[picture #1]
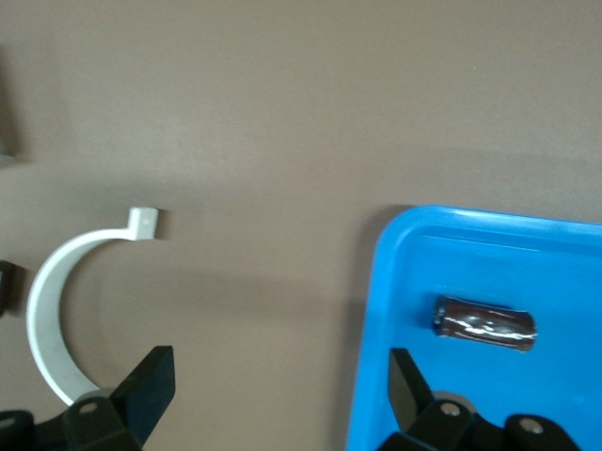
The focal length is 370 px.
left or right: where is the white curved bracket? Left
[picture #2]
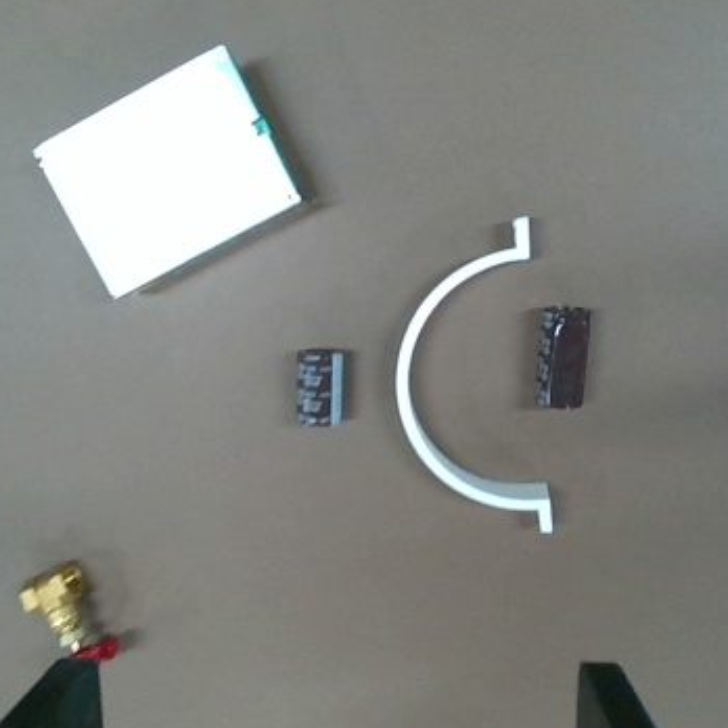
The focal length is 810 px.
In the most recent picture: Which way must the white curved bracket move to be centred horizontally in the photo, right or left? Left
